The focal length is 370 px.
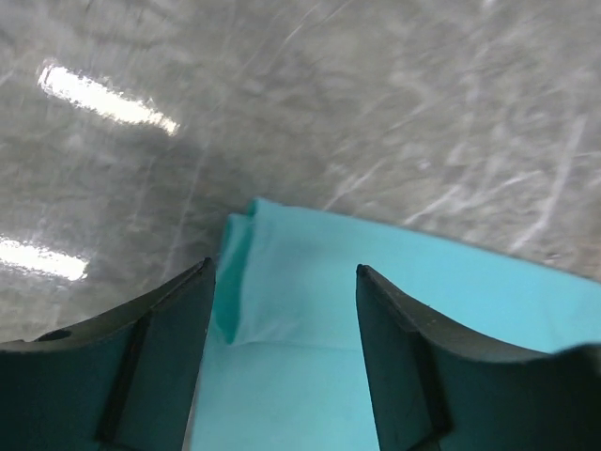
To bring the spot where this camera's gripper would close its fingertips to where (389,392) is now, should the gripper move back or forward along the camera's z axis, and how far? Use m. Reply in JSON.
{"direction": "back", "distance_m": 0.054}

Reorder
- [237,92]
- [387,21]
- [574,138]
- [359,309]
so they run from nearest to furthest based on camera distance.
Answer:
[359,309] → [237,92] → [387,21] → [574,138]

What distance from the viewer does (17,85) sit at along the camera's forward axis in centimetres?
15.5

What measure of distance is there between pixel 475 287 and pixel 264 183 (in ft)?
0.628

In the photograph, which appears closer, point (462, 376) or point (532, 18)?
point (462, 376)

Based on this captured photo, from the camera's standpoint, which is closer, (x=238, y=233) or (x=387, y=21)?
(x=238, y=233)

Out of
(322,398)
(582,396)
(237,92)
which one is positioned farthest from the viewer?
(322,398)

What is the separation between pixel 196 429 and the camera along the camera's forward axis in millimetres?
218

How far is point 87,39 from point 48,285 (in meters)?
0.115

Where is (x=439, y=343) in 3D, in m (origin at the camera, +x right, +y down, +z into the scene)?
(0.027, 0.022, 0.070)

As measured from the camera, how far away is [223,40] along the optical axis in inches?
7.25

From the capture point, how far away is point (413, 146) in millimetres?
244

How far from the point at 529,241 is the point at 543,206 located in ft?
0.104

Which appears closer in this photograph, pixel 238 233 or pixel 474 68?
pixel 238 233

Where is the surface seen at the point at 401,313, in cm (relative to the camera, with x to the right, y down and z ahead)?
(2.6, 2.2, 9.3)

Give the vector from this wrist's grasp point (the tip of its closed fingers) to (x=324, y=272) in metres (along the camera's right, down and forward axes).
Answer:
(0.022, 0.011, 0.082)

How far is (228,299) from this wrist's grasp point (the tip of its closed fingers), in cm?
6.3

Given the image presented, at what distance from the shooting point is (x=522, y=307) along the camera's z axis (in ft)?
1.037

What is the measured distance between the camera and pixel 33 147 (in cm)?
16.2

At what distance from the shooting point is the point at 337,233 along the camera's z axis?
0.230 meters

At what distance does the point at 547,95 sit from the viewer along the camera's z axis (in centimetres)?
28.5

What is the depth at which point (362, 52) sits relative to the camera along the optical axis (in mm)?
215

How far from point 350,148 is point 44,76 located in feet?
0.520

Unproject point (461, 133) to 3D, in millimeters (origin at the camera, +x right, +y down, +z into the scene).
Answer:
(115, -66, 258)

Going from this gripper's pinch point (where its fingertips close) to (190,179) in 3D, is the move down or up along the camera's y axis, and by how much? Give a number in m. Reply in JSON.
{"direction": "up", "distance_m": 0.043}

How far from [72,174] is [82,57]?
5.2cm

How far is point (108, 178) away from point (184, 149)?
0.039 meters
